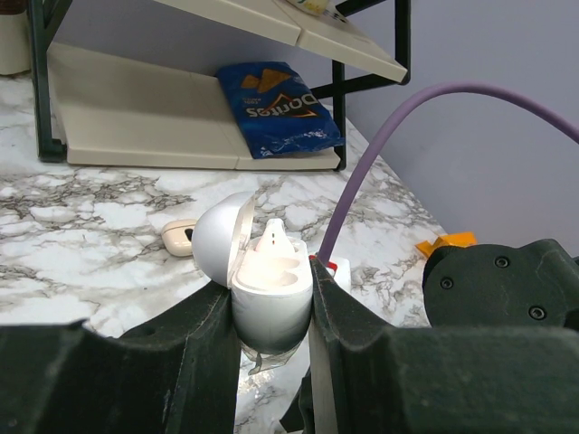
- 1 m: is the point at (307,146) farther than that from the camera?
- no
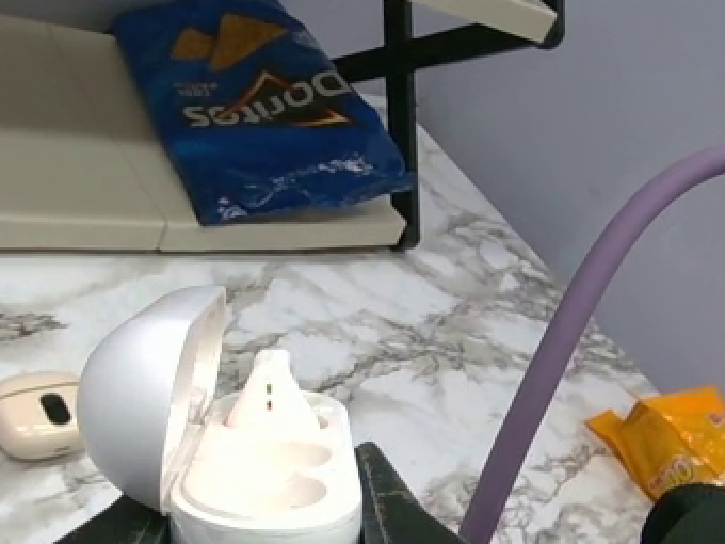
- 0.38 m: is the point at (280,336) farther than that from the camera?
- yes
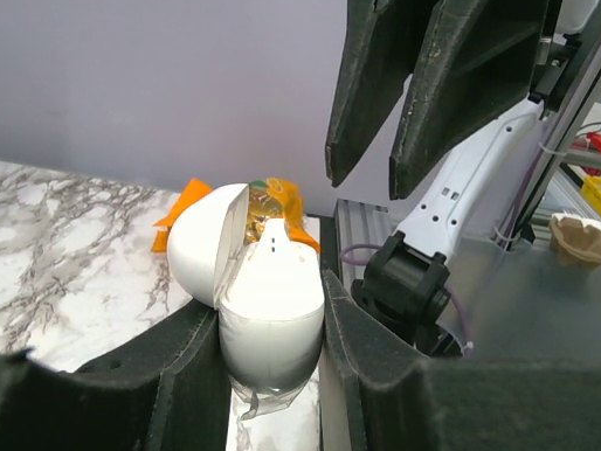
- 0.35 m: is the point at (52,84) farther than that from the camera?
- yes
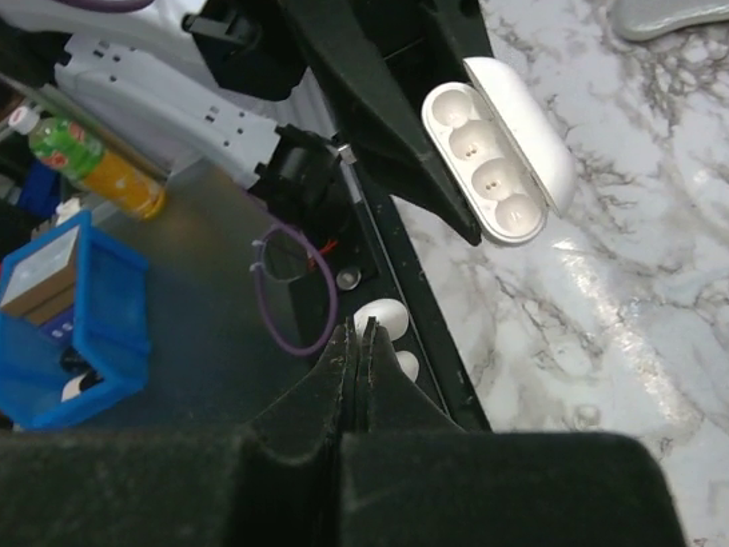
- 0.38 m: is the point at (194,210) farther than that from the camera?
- yes
